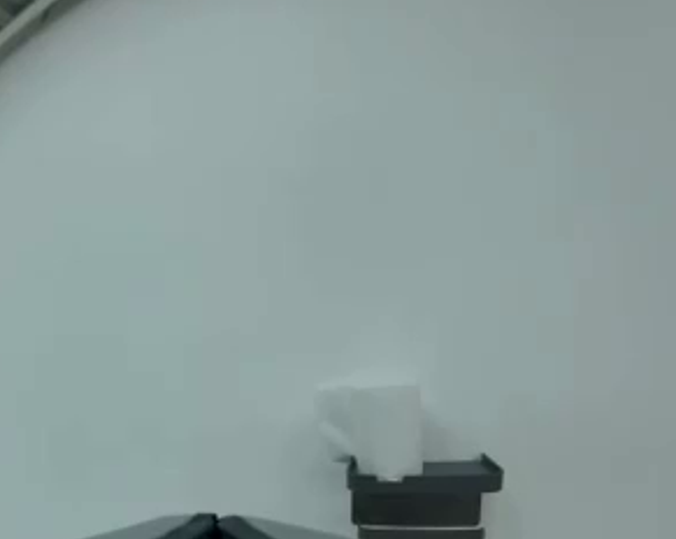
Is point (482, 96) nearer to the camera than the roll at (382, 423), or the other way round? Closer: the roll at (382, 423)
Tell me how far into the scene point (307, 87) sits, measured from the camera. 63.2 centimetres from the camera.
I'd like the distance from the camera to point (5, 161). About 75.2 centimetres.
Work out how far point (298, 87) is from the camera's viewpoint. Looks like 63.5 centimetres.
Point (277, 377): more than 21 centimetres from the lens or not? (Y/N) Y
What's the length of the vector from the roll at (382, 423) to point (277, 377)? Just about 17.0 centimetres.
